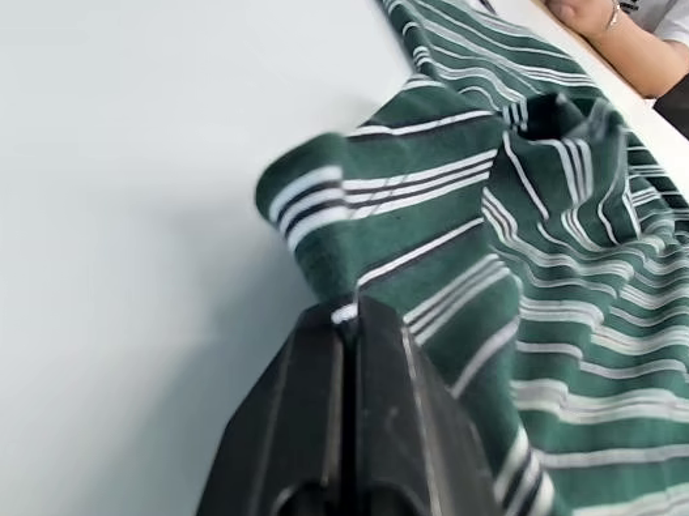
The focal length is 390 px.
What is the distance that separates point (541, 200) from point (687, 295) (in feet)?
0.357

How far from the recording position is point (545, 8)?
21.43 inches

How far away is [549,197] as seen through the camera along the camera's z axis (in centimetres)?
18.8

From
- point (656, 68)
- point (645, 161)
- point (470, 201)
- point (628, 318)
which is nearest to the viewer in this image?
point (470, 201)

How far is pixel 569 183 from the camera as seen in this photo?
198mm

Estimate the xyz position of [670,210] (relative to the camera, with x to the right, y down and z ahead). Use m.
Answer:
(0.257, -0.037, 0.319)

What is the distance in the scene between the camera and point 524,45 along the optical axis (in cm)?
31.2

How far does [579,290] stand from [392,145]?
104 millimetres

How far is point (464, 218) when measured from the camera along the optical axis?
5.22 inches

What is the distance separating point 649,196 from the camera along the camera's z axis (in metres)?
0.317

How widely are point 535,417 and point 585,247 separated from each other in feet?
0.363

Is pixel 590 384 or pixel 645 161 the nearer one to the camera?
pixel 590 384

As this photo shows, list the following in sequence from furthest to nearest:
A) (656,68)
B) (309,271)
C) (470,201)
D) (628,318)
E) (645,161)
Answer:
(656,68), (645,161), (628,318), (470,201), (309,271)

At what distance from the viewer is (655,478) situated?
0.138 m

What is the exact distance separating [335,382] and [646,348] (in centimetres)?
18.0

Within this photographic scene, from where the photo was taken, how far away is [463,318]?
111mm

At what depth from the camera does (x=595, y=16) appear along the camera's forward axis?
1.871ft

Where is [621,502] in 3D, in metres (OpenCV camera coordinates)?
(0.086, 0.076, 0.123)

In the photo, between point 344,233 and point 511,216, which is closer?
point 344,233

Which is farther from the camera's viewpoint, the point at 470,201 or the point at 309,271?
the point at 470,201

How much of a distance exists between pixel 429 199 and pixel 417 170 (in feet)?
0.033

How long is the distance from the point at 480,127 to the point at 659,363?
0.131 meters

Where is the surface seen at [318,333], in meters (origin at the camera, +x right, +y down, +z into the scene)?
(-0.005, 0.014, 0.072)
